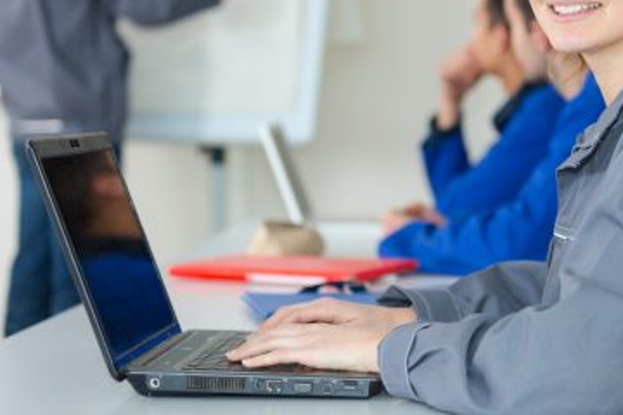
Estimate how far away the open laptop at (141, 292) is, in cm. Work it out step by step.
Edge pixels: (43, 137), (340, 399)
Physical size ~ 40.7 cm
Size in pixels = sqrt((340 - 43)**2 + (399 - 137)**2) = 396 px
Focal length ~ 1260 px
Depth = focal length * physical size / size in pixels = 1260 * 40.7 / 396 = 129.5 cm
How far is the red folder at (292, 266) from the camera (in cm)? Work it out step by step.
Edge pixels: (169, 268), (416, 268)
Physical size ~ 39.4 cm
Size in pixels = 416 - 169 = 247 px
Depth = focal length * physical size / size in pixels = 1260 * 39.4 / 247 = 201.0 cm
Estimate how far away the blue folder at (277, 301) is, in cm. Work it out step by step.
Edge pixels: (244, 303), (377, 303)
Physical size ~ 17.9 cm
Size in pixels = 377 - 244 = 133 px
Depth = focal length * physical size / size in pixels = 1260 * 17.9 / 133 = 169.6 cm
